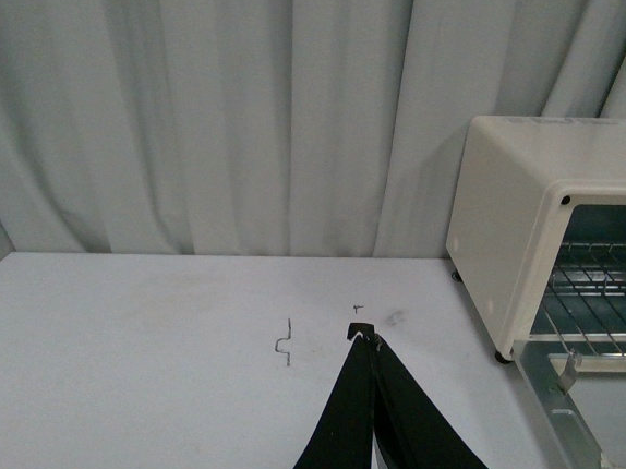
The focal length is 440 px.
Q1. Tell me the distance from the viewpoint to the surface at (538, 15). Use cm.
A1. ~44.6cm

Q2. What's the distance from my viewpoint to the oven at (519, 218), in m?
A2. ~0.365m

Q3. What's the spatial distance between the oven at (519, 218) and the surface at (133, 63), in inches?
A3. ~16.5in

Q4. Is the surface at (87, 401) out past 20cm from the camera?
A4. yes

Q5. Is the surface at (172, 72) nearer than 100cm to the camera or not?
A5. yes

